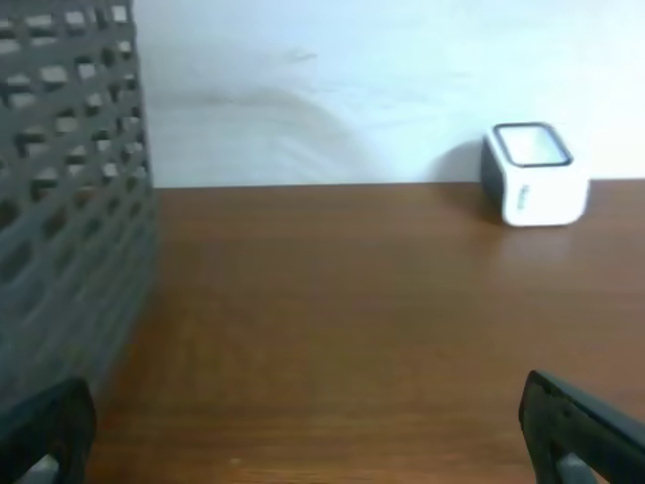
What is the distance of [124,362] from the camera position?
1.105 ft

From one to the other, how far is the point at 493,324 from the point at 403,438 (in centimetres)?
14.1

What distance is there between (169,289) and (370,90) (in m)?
0.357

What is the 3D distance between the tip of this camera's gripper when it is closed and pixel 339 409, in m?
0.216

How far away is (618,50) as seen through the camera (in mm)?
540

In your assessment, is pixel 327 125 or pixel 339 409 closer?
pixel 339 409

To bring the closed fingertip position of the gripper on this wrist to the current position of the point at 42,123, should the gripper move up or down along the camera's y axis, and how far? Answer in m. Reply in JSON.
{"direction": "up", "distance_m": 0.091}

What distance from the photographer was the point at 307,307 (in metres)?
0.391

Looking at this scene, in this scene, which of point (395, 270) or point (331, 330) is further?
point (395, 270)

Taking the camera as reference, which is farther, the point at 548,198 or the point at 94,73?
the point at 548,198

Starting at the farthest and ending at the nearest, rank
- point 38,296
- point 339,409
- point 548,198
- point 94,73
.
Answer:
point 548,198, point 339,409, point 94,73, point 38,296

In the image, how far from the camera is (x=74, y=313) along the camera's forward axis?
0.256 meters

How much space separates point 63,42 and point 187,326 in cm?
23.4

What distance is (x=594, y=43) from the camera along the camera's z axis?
1.759 feet

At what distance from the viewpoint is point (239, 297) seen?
40.6 centimetres

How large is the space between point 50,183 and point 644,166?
27.84 inches

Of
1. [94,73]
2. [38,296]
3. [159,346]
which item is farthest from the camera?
[159,346]

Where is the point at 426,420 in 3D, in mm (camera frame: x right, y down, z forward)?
(68, 117, 287)

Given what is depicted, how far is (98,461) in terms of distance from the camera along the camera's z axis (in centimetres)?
26.4

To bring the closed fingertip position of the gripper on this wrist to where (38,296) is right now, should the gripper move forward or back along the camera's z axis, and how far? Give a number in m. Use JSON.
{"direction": "forward", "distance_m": 0.118}

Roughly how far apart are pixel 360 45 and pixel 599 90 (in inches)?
12.30

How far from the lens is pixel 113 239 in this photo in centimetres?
31.0

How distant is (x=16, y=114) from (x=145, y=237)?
0.213 meters

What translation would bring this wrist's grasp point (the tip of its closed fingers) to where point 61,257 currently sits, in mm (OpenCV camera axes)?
(-140, -25, 139)

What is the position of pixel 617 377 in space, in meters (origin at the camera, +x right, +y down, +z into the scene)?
(0.211, 0.097, 0.315)

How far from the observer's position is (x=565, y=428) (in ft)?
0.265

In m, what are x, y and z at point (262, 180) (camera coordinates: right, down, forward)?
(-0.088, -0.090, 0.642)
